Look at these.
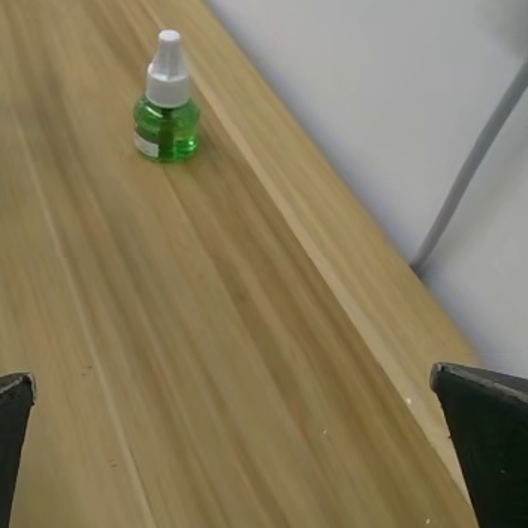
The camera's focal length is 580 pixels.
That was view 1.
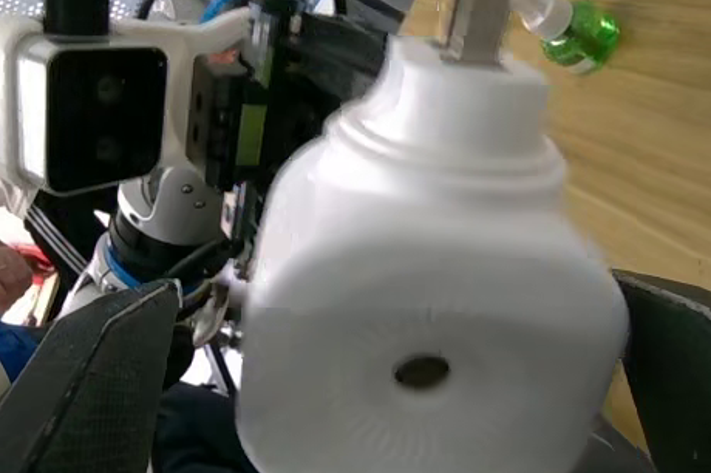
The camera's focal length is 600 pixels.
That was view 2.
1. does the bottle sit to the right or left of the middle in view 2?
right
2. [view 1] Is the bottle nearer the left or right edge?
left
